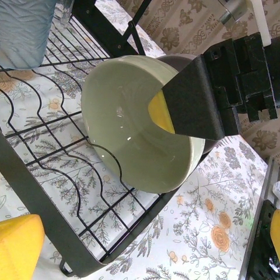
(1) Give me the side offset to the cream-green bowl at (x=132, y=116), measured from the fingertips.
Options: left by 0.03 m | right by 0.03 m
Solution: left by 0.03 m
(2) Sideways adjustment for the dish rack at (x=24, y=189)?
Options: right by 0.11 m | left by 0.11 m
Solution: left by 0.11 m
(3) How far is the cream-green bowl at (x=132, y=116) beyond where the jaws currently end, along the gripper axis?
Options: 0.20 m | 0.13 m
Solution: 0.20 m
